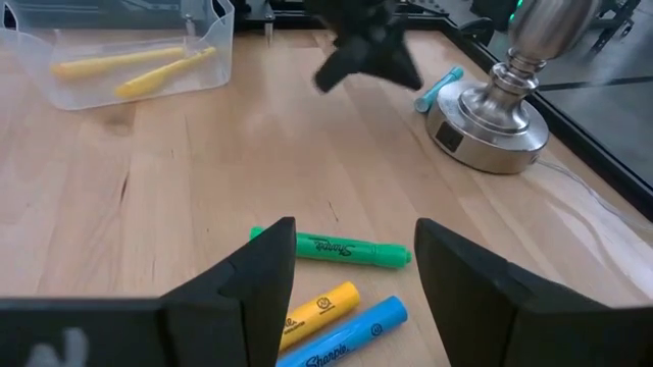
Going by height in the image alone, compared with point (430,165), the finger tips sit lower.
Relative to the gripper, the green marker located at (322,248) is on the left.
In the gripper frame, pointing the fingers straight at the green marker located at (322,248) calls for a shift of 12 mm to the left and 74 mm down.
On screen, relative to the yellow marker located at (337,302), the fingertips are higher.
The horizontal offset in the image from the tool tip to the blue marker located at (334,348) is 5 mm to the left.
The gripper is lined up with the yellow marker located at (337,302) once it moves 3 mm to the left and 94 mm down.
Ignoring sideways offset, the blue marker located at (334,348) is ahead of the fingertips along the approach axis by 57 mm.
